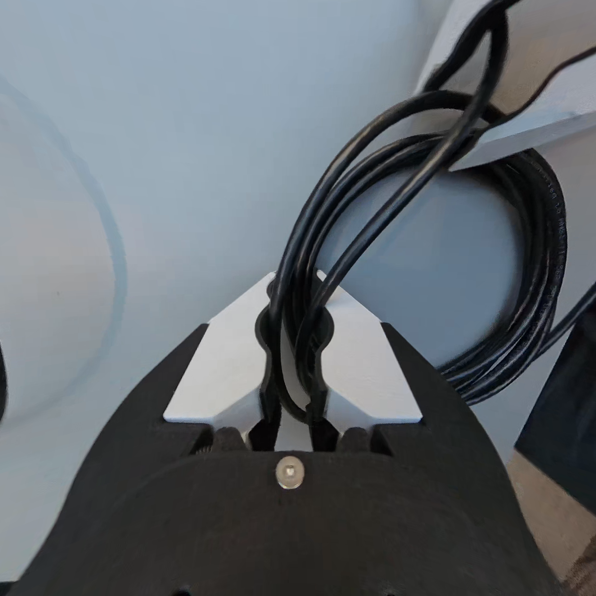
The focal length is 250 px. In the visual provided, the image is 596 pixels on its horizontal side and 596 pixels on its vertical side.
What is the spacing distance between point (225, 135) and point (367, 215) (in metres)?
0.089

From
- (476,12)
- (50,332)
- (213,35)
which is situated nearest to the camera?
(476,12)

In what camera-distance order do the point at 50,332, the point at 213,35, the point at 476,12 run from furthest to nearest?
the point at 50,332
the point at 213,35
the point at 476,12

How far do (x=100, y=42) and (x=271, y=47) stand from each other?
3.06 inches

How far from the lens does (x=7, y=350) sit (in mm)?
151

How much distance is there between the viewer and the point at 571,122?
0.087 metres

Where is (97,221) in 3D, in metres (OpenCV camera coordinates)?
(-0.109, -0.042, 0.136)

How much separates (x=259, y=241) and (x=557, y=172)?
18.7 cm

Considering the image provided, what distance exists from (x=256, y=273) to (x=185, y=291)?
4.4cm

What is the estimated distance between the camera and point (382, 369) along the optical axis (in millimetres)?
77

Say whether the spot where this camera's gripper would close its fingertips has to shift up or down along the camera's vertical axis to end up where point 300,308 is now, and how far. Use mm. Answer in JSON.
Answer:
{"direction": "down", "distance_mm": 20}

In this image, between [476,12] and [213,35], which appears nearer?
[476,12]

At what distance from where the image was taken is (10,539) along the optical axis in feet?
0.633

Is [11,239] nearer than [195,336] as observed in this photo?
No

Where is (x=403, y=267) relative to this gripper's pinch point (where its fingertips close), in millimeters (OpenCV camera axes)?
(69, -5, 10)

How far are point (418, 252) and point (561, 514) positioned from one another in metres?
2.501

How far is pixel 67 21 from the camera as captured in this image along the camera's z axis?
0.111 m

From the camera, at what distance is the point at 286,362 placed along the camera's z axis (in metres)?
0.164

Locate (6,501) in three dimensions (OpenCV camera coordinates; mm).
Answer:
(-213, 148, 182)

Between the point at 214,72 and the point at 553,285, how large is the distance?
0.749 feet

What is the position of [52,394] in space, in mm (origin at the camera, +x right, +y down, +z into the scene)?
(-159, 62, 162)

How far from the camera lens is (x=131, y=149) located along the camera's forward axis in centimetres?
12.8

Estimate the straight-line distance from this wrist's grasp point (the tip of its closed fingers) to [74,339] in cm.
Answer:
14.2

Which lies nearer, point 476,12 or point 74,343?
point 476,12

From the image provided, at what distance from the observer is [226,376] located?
7.5cm

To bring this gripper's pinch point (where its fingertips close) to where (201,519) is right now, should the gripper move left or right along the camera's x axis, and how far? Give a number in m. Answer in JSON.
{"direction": "left", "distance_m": 0.016}

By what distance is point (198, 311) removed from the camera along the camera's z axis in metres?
0.157
